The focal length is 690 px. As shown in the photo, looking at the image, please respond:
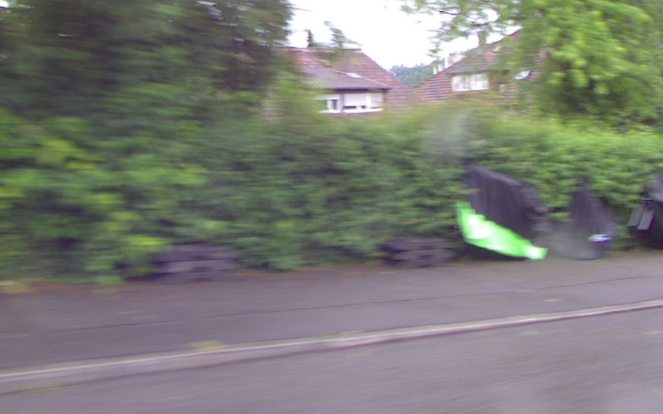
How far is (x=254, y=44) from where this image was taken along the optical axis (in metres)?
7.92

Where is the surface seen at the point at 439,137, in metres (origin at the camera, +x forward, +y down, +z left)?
(8.89, -0.85, -1.32)

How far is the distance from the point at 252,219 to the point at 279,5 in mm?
2540

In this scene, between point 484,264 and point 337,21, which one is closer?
point 337,21

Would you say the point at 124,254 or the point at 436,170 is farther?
the point at 436,170

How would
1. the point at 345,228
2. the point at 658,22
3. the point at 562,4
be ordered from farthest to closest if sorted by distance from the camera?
the point at 658,22, the point at 562,4, the point at 345,228

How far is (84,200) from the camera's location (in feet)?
21.4

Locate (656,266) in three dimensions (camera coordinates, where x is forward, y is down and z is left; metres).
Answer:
(9.35, 0.69, -3.97)

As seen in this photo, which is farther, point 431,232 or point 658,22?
point 658,22

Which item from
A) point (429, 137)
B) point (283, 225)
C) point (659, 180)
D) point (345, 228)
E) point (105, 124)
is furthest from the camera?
point (659, 180)

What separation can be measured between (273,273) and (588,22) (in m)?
8.74

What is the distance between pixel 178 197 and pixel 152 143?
613 mm

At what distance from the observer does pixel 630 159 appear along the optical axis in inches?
438

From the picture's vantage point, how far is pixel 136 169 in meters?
6.39

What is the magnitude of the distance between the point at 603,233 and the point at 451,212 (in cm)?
292

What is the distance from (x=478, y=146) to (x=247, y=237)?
138 inches

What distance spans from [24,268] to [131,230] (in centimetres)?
109

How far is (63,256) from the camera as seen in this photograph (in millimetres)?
6618

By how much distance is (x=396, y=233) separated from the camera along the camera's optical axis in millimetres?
8575

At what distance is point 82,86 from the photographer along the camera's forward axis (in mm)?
6471

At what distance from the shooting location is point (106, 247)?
6.61 metres

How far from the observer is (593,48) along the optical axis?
45.3 feet

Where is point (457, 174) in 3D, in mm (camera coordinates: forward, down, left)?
(9412, -423, -1621)
